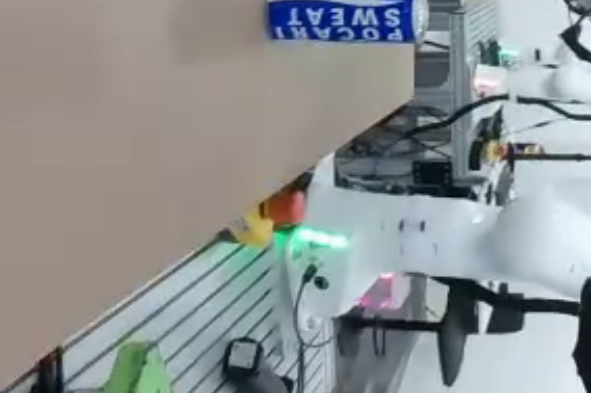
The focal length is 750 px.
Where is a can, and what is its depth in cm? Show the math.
Pixel: (346, 11)
Edge pixels: (265, 13), (417, 13)
Size in pixels = 417 − 265 = 152 px
Real size ≈ 13.2 cm
Distance = focal length × real size / size in pixels = 750 × 13.2 / 152 = 65.1 cm
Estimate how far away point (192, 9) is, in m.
0.521
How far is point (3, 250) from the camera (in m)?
0.350
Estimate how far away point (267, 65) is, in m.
0.647
